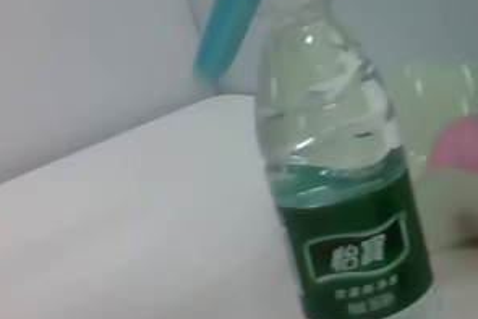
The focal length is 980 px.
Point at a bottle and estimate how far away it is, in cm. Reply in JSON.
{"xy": [326, 119], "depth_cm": 38.7}
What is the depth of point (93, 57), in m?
0.925
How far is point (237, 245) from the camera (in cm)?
59.2
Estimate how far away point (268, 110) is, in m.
0.397
